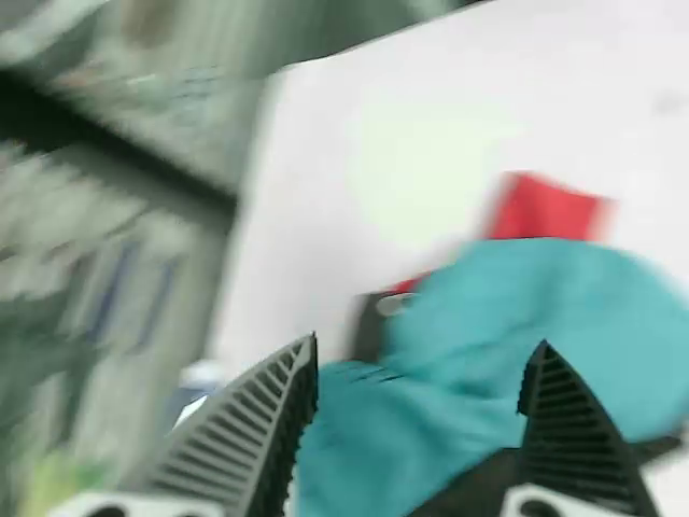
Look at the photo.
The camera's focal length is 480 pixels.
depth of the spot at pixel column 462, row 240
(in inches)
Around 15.4 in.
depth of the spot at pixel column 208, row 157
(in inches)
Around 20.8 in.
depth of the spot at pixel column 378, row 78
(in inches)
Around 19.5 in.
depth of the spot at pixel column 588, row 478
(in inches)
Around 3.2 in.
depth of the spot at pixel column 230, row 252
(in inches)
Around 21.3 in.
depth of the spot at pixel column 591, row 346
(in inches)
Around 10.1 in.
